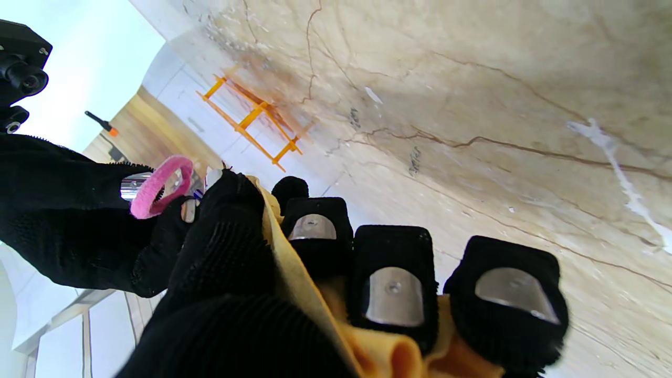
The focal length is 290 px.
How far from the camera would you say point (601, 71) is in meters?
0.067

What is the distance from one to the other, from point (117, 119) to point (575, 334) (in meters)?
1.246

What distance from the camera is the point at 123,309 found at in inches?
27.25

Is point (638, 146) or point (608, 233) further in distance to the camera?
point (608, 233)

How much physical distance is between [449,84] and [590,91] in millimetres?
45

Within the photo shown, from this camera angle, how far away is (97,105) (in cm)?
95.3

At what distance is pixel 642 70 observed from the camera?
0.200 feet

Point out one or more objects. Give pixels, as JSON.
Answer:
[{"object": "cloth", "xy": [295, 277]}, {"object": "ring", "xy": [160, 187]}]

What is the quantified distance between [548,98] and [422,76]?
4.8 centimetres

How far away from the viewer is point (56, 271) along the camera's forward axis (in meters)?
0.161

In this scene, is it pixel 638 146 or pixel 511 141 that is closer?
pixel 638 146

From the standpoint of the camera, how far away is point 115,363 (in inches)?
23.72

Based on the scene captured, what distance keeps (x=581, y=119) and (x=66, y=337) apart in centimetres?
101.6

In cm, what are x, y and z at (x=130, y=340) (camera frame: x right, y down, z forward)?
(-43.6, 31.2, 62.6)

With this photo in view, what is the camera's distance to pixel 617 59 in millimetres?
63

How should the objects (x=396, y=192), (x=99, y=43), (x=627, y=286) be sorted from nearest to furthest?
1. (x=627, y=286)
2. (x=396, y=192)
3. (x=99, y=43)

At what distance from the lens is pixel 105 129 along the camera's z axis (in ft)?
3.163

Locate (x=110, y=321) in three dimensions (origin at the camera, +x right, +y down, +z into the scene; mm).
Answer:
(-526, 294, 685)
